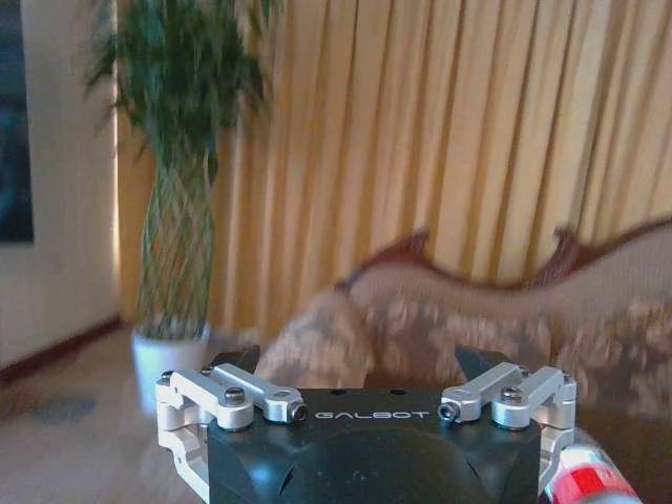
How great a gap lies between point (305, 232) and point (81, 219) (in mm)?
1232

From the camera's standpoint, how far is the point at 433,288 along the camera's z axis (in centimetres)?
169.5

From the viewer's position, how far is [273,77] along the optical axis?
7.355 ft

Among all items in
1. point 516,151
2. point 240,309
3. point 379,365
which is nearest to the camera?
point 379,365

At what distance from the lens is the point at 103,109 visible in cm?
221.2

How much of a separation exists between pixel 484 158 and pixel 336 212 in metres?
0.84

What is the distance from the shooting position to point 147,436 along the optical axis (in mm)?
1656

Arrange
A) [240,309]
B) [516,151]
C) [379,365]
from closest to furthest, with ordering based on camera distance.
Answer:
1. [379,365]
2. [516,151]
3. [240,309]

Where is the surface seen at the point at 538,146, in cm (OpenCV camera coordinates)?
(100.3, -55.2, 205.7)

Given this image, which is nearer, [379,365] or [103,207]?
[379,365]

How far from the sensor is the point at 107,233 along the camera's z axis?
2.46 meters

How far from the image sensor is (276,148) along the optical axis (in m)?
2.32

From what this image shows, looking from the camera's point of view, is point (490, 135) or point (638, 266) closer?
point (638, 266)

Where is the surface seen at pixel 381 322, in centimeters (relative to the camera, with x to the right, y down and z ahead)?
(15.9, 24.1, 150.2)

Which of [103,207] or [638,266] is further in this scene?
[103,207]

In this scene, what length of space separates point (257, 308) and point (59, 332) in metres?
1.07

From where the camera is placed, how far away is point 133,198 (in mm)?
2481

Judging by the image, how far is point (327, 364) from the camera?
110.2 centimetres

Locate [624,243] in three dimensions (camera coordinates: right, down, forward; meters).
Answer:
(1.132, -0.053, 1.619)

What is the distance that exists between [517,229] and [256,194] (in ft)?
4.73

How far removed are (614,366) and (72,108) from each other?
2.65 meters

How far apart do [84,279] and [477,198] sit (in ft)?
7.32

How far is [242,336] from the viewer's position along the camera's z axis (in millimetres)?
2559
